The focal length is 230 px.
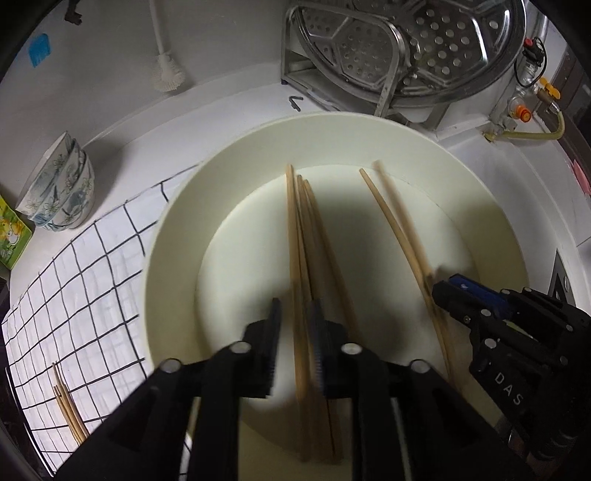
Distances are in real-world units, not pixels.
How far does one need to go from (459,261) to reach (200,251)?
9.38 inches

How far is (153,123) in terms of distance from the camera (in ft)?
0.871

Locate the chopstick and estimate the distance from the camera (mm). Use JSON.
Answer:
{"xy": [293, 237], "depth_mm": 180}

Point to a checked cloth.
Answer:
(81, 281)

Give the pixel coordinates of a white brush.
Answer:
(166, 70)

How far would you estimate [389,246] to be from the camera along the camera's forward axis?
0.603 feet

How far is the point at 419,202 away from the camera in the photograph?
8.07 inches

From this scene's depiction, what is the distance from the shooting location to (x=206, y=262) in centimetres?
16.8

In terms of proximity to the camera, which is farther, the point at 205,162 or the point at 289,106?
the point at 289,106

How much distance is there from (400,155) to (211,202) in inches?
7.04

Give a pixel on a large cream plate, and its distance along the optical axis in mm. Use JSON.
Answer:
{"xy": [174, 237], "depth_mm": 129}

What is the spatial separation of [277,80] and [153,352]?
0.430 meters

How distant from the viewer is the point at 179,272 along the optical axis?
5.42 inches

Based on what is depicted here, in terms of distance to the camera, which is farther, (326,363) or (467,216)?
(467,216)

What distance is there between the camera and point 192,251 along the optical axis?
0.152 m

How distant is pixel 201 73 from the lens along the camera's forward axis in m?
0.249

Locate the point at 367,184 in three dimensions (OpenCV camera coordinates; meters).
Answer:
(0.070, -0.062, 0.207)

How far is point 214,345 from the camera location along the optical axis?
0.146m

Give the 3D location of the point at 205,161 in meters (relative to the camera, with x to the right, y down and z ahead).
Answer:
(-0.061, -0.058, 0.137)

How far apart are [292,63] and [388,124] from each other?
0.867 feet

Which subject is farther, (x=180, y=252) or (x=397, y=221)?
(x=397, y=221)

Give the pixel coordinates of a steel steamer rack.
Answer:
[406,44]
